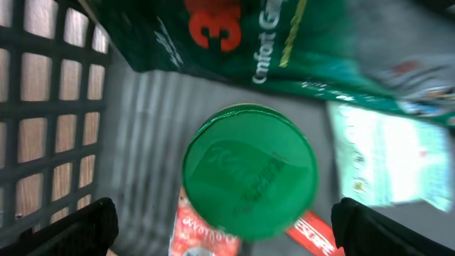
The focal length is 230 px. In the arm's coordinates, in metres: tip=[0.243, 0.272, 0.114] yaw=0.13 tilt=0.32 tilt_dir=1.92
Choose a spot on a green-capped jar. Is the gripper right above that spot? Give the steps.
Green-capped jar: at (250, 175)
Where the gripper would land: (228, 192)
Gap right in the picture ≈ 0.010 m
Gap up in the picture ≈ 0.010 m
Picture right, in the arm's axes = (cos(yaw), sin(yaw)) = (cos(0.13), sin(0.13)) = (0.992, 0.130)
Picture up, in the arm's axes = (-sin(yaw), cos(yaw)) = (-0.130, 0.992)
Move = gap right · picture right + gap up · picture up = 0.010 · (0.992, 0.130) + 0.010 · (-0.130, 0.992) = (0.009, 0.011) m
Goal = tip + move = (0.243, 0.272) + (0.009, 0.011) = (0.252, 0.283) m
Length of the move = √(0.009² + 0.011²) = 0.014 m
Lined up (within 0.02 m)? 0.014 < 0.02, so yes
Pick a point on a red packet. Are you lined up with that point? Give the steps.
Red packet: at (310, 231)
Where the gripper would land: (228, 192)
Gap right in the picture ≈ 0.064 m
Gap up in the picture ≈ -0.064 m
Picture right, in the arm's axes = (cos(yaw), sin(yaw)) = (cos(0.13), sin(0.13)) = (0.992, 0.130)
Picture up, in the arm's axes = (-sin(yaw), cos(yaw)) = (-0.130, 0.992)
Move = gap right · picture right + gap up · picture up = 0.064 · (0.992, 0.130) + (-0.064) · (-0.130, 0.992) = (0.072, -0.055) m
Goal = tip + move = (0.243, 0.272) + (0.072, -0.055) = (0.315, 0.217) m
Length of the move = √(0.072² + (-0.055)²) = 0.091 m
Lined up (within 0.02 m)? 0.091 ≥ 0.02, so no
